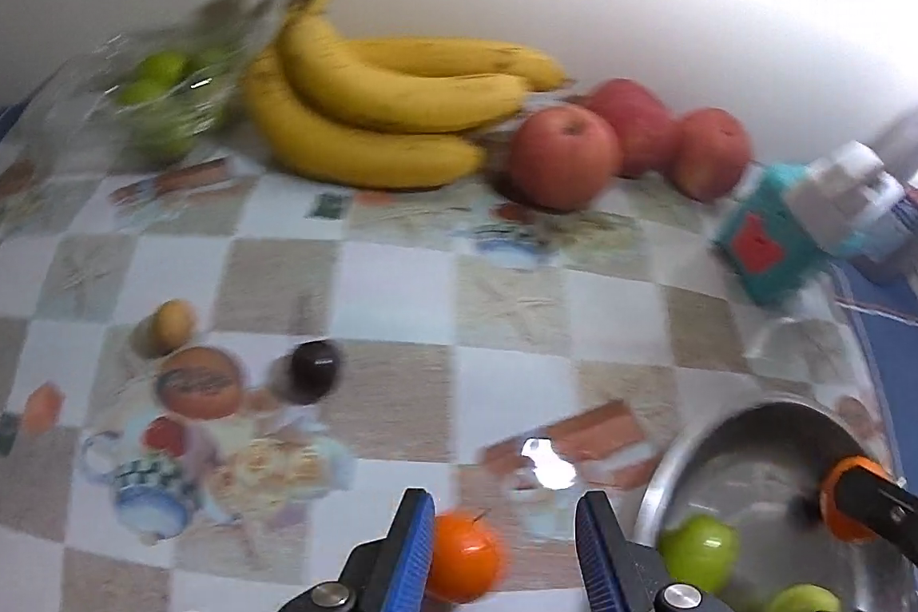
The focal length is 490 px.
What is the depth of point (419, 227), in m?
0.28
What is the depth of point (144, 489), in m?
0.18
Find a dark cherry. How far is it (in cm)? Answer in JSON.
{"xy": [315, 360], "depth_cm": 21.6}
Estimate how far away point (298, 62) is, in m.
0.24
